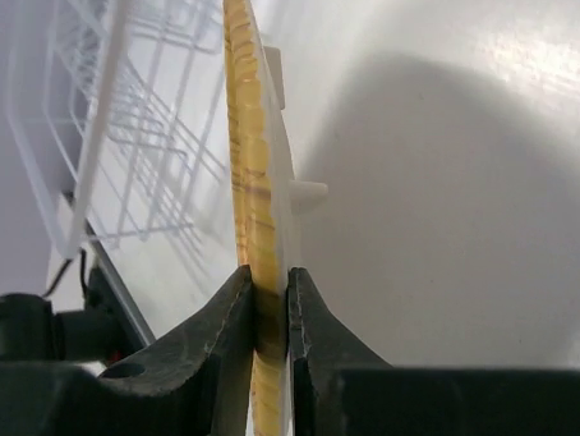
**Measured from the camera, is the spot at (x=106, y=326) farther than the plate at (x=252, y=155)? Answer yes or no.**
yes

